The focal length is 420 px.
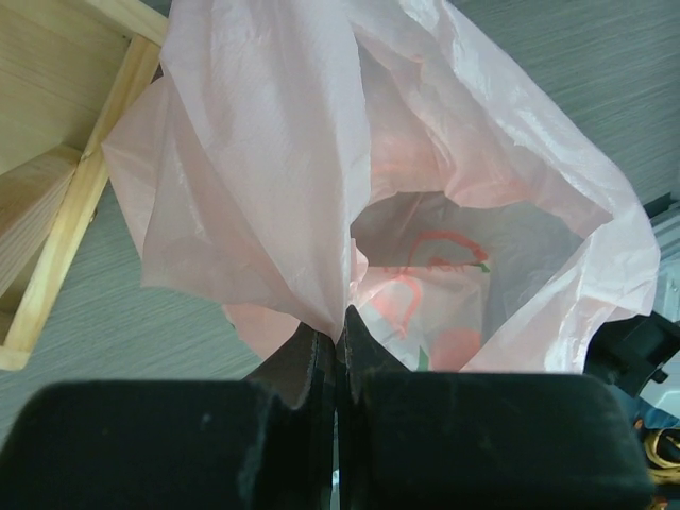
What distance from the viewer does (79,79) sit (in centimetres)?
26.6

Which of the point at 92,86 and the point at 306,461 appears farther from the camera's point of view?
the point at 92,86

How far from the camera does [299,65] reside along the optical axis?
12.8 centimetres

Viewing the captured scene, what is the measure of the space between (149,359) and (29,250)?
0.192 metres

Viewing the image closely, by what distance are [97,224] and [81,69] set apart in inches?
4.08

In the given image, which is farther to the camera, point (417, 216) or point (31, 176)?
point (417, 216)

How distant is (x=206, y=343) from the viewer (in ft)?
1.201

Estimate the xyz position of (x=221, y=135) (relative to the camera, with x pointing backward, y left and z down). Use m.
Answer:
(-0.131, 0.038, -0.038)

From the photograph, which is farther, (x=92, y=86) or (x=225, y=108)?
(x=92, y=86)

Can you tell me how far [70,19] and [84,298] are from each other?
0.188 meters

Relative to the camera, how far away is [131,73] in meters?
0.238

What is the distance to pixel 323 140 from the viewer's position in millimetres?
125

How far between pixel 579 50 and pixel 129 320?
509 mm

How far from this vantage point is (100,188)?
0.816ft

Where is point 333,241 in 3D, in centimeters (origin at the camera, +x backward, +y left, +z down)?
(-12.2, 0.2, -0.5)

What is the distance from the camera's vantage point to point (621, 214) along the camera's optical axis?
206mm

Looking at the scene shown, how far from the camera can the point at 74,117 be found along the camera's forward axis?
27.1 cm

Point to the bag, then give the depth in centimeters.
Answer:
[319, 182], 12.5 centimeters
